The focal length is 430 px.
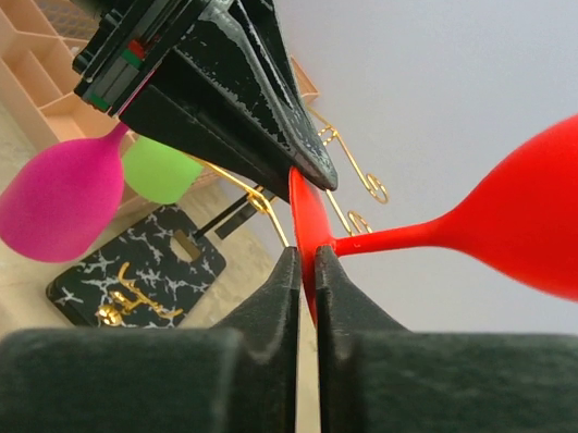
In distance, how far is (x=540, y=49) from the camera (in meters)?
0.615

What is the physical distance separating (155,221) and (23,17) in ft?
1.062

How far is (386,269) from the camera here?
80.0cm

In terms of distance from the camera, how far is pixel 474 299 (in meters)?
0.760

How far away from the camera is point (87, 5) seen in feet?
0.517

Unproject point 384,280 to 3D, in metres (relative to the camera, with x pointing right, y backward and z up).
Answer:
(0.182, -0.807, -0.121)

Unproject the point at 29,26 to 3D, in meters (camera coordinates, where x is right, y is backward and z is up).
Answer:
(-0.350, -0.586, 0.257)

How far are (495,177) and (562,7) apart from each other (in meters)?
0.610

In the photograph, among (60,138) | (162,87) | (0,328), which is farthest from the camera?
(60,138)

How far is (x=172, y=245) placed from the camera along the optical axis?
64.4 cm

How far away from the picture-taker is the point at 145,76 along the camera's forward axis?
145 millimetres

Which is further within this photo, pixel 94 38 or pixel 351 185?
pixel 351 185

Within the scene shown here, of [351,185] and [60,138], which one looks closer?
[60,138]

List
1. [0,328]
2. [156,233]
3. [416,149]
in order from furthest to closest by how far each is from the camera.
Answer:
[416,149] > [156,233] > [0,328]

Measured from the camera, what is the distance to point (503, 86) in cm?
64.9

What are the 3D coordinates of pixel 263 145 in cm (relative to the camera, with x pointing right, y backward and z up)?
(-0.9, -16.3, 2.7)

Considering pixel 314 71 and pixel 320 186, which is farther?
pixel 314 71

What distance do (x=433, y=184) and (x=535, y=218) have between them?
61.5 cm

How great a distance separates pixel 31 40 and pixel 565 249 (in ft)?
2.110

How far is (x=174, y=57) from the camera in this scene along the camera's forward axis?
0.465 ft

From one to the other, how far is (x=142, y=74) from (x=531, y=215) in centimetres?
14.1

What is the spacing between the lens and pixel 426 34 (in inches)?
26.23

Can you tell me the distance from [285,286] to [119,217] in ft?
1.802
